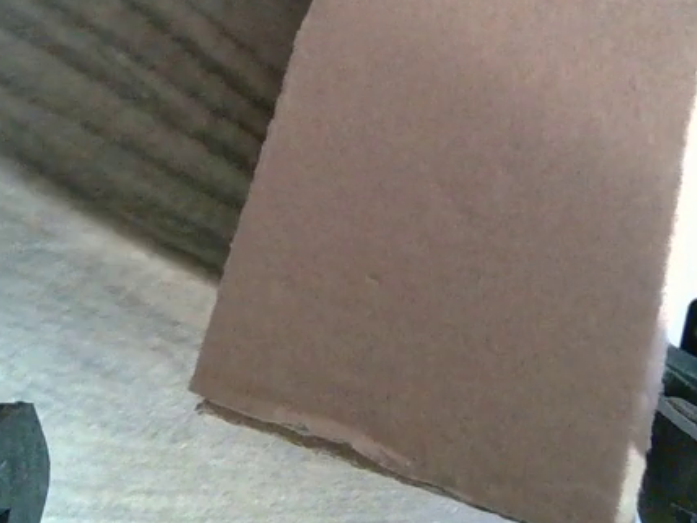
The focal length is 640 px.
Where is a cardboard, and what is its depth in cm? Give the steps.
Location: (441, 298)
Edges: (279, 103), (679, 181)
Apparent size = √((679 − 279)² + (181 − 103)²) = 408 px
Real size ≈ 5.8 cm
Distance = focal length × real size / apparent size = 640 × 5.8 / 408 = 9.1 cm
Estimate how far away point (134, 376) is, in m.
0.155
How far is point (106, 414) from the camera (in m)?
0.151
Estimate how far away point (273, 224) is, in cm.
9.3
